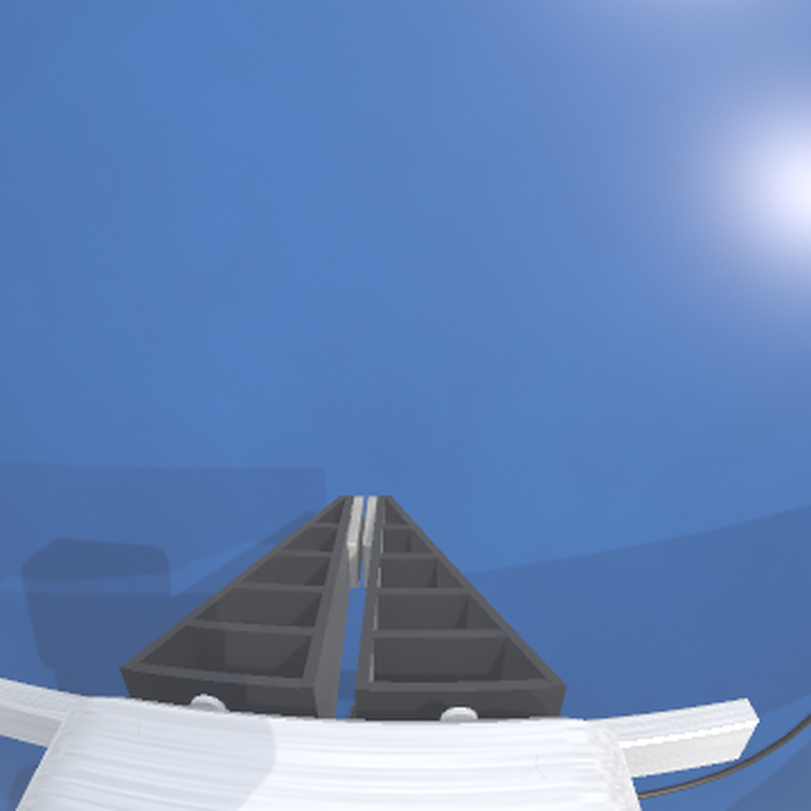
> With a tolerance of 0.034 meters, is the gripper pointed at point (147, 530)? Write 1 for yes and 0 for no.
0
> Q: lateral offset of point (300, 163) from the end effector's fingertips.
left 0.015 meters
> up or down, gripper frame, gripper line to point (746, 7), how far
up 0.132 meters
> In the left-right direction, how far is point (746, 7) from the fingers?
right 0.097 meters
